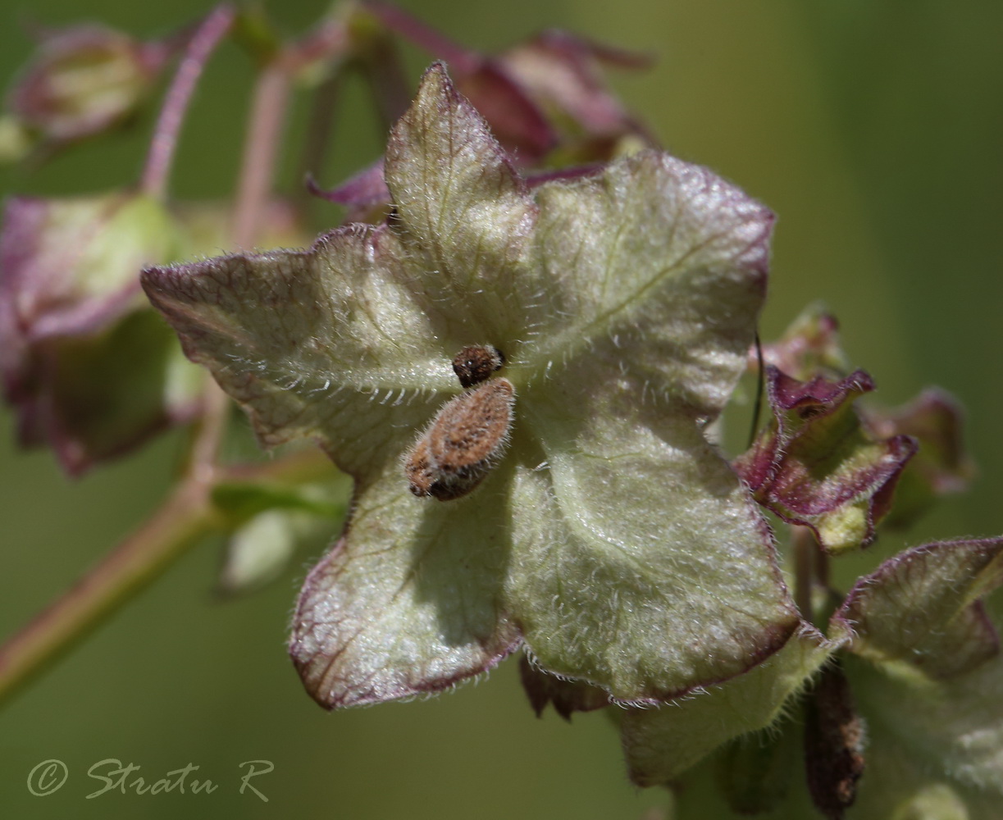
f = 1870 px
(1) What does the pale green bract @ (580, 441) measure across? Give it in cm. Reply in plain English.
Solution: 1.8 centimetres or so.
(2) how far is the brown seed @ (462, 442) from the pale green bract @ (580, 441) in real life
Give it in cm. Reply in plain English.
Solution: Estimated: 0.4 centimetres.
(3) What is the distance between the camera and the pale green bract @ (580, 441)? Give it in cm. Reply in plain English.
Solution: The camera is 5.8 centimetres from the pale green bract @ (580, 441).
